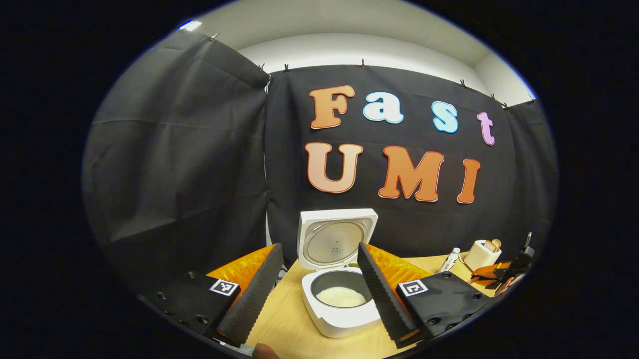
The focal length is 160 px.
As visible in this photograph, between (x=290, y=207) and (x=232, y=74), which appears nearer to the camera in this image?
(x=232, y=74)

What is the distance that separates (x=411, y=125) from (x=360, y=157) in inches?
14.69

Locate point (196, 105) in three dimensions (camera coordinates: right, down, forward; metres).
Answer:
(-0.541, -0.379, 0.476)

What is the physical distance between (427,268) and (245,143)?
1.310 meters

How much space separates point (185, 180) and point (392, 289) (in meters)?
0.725

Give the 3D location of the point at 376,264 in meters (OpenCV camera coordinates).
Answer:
(0.046, 0.074, 0.103)

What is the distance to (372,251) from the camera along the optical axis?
0.421ft

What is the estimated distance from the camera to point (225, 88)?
61.7cm

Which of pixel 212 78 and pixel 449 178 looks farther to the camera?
pixel 449 178

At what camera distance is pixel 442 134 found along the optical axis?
2.222 ft

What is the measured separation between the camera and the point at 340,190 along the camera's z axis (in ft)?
2.981

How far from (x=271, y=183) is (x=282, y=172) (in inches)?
5.09

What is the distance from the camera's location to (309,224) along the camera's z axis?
15.70 inches

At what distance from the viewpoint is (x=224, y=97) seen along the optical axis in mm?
630

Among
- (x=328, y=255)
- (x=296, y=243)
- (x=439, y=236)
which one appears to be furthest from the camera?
(x=296, y=243)

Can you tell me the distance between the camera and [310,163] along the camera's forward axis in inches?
37.45

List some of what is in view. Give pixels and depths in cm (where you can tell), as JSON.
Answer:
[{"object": "black block", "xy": [187, 304]}, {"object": "small square black-and-white marker", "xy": [223, 287], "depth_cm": 5.9}]

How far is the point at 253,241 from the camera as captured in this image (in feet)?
3.062
